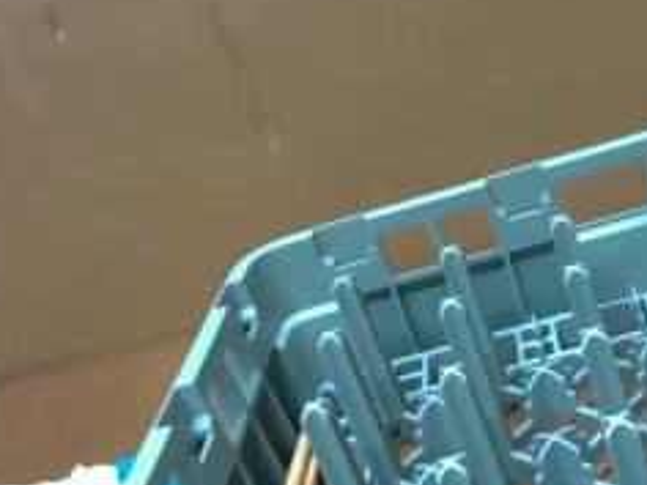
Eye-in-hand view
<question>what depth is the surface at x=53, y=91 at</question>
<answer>From the lens, the surface at x=53, y=91 is about 0.621 metres away.</answer>
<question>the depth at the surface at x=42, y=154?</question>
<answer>Along the camera's viewing axis, the surface at x=42, y=154 is 0.640 metres out.</answer>
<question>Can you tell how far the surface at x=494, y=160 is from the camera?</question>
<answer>The surface at x=494, y=160 sits 0.591 metres from the camera.</answer>
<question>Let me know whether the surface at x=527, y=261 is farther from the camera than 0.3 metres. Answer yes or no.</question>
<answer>Yes.</answer>
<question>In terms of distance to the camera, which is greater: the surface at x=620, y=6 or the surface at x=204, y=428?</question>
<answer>Of the two, the surface at x=620, y=6 and the surface at x=204, y=428, the farther is the surface at x=620, y=6.</answer>
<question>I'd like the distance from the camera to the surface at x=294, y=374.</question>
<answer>In camera coordinates, the surface at x=294, y=374 has a depth of 0.468 metres.</answer>
